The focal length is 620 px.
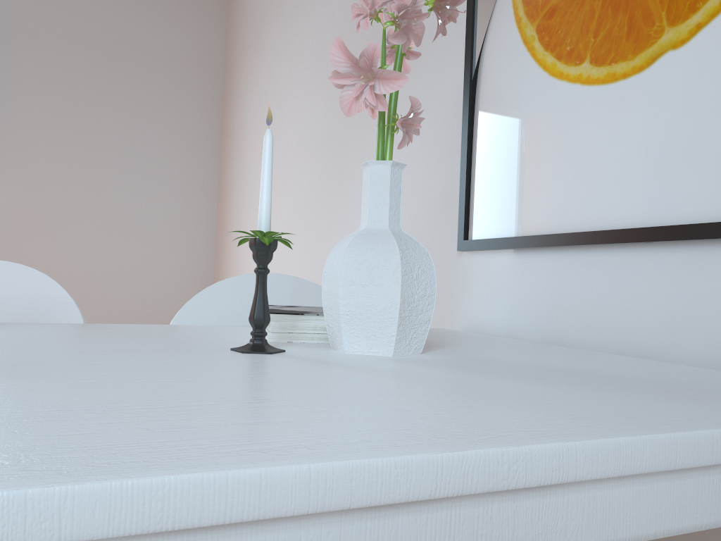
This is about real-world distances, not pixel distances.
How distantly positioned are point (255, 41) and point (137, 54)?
0.76 meters

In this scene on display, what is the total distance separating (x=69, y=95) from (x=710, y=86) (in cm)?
296

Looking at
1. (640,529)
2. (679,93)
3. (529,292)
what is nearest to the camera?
(640,529)

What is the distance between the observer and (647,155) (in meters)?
0.89

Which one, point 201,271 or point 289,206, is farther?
point 201,271

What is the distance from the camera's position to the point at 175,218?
328 centimetres

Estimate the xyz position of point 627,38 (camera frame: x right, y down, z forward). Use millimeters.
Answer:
(425, -336, 931)

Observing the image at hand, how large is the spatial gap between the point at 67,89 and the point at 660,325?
118 inches

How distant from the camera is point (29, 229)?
299 centimetres

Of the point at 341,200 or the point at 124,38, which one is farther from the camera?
the point at 124,38

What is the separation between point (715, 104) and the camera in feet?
2.62

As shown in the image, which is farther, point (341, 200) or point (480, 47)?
point (341, 200)

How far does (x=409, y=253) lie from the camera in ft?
2.49

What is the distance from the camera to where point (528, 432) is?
38cm

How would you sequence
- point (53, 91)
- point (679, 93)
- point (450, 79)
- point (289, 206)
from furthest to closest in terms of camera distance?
point (53, 91), point (289, 206), point (450, 79), point (679, 93)

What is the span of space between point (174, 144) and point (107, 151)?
340 millimetres

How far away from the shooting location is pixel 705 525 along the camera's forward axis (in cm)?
42

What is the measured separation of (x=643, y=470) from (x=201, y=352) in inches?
18.5

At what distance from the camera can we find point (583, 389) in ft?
1.82

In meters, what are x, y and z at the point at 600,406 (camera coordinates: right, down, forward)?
(0.20, 0.11, 0.48)

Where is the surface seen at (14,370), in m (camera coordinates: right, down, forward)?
(-0.27, 0.09, 0.52)

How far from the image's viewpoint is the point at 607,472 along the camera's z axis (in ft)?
1.21

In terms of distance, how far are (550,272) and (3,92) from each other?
2841 mm
